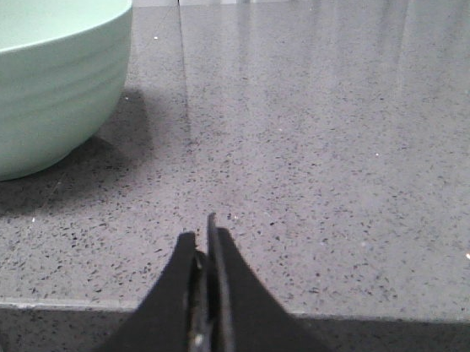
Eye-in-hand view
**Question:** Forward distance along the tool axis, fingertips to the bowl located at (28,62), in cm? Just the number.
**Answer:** 10.3

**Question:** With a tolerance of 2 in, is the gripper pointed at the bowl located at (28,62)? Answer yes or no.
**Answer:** no

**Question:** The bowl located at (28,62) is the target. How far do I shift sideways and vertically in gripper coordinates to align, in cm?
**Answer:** left: 8.5; up: 4.0

